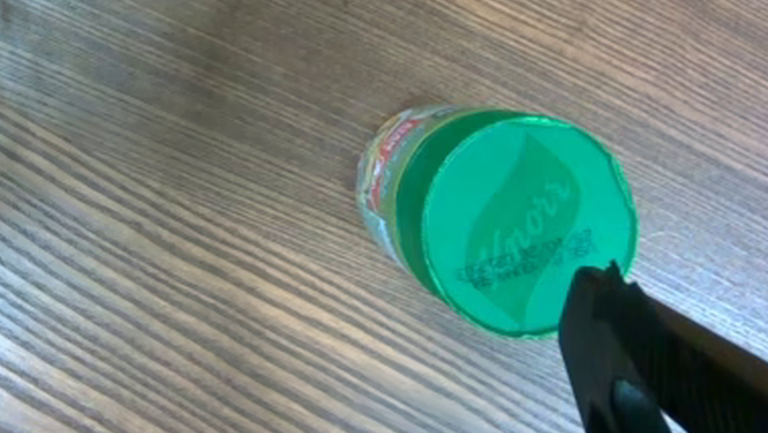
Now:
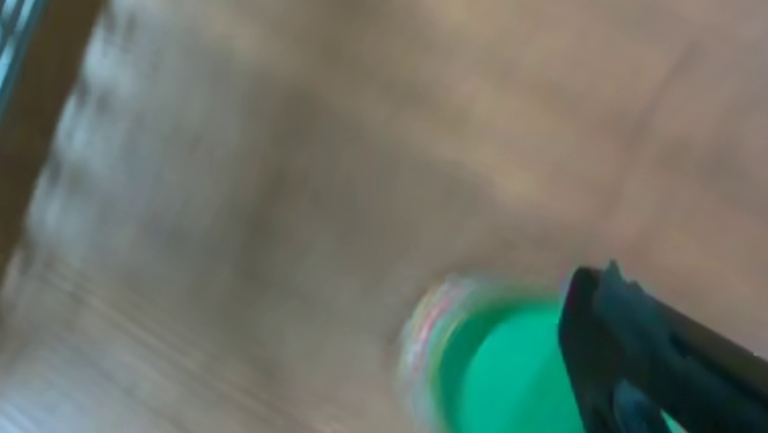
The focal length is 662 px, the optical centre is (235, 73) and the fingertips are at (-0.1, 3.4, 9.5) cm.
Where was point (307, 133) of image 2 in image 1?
out of view
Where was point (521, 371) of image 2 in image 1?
[482, 186]
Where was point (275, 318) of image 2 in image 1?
[228, 152]
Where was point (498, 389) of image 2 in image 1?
[461, 204]
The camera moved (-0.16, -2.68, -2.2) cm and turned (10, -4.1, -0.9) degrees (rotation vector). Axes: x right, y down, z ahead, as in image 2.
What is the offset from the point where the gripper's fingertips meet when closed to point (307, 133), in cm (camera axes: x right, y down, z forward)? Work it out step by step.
Same point in image 1: out of view, so can't triangulate
Depth ≈ 30.2 cm
Right of the camera = (x - centre x) · depth / focal length = (307 - 235) · 30.2 / 662 = 3.3 cm
Down from the camera = (y - centre y) · depth / focal length = (133 - 73) · 30.2 / 662 = 2.7 cm
Offset = (right, down, depth) - fingertips = (3.3, 2.7, 30.2) - (-0.1, 3.4, 9.5) = (3.4, -0.7, 20.7) cm
Between the fingers? no
